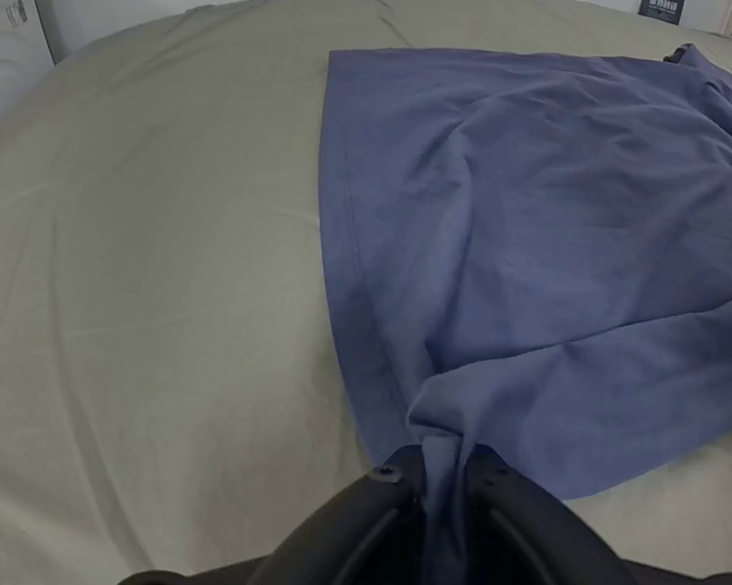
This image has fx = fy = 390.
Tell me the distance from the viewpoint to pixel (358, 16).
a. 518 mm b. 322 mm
a

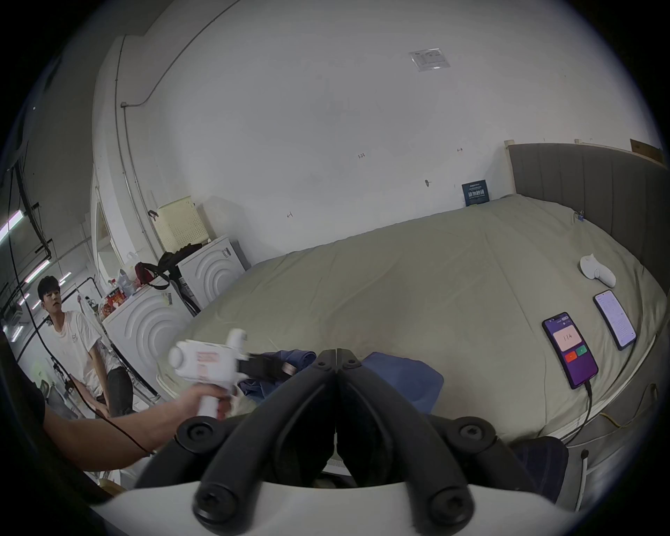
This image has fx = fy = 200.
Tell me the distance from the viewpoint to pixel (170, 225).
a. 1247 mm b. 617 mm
a

